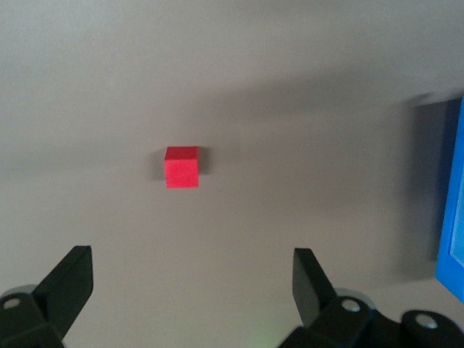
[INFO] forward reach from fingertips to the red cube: 0.188 m
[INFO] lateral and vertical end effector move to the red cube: 0.024 m to the left and 0.018 m up
